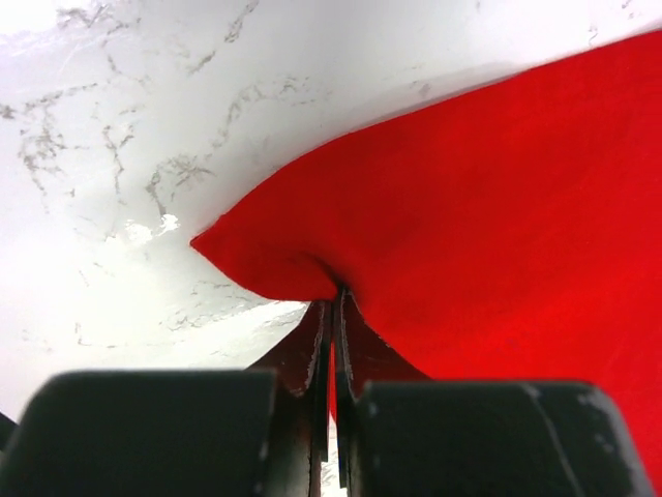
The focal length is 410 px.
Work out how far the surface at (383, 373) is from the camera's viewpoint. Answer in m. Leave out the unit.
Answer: 0.08
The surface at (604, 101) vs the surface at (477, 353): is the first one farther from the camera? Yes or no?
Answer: No
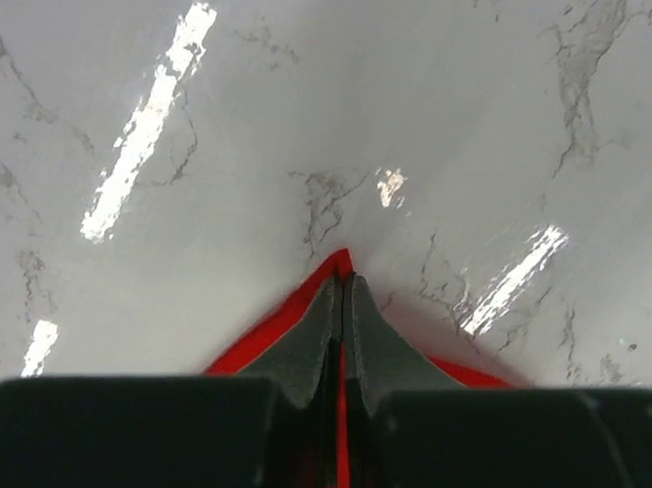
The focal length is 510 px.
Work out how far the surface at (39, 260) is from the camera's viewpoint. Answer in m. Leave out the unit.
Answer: 0.14
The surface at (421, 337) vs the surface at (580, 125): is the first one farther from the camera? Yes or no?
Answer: Yes
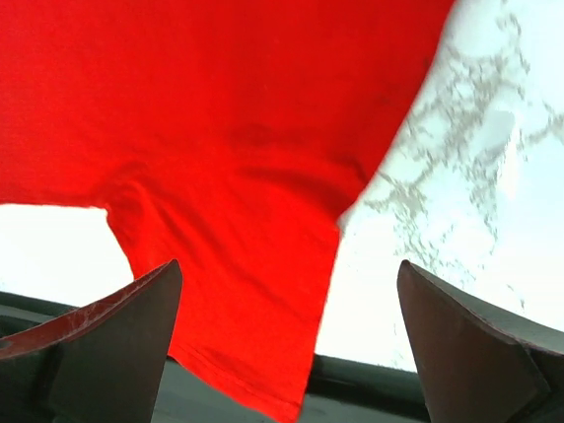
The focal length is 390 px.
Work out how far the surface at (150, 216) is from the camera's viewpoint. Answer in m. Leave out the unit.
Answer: 0.29
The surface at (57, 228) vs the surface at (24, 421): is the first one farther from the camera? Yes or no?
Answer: Yes
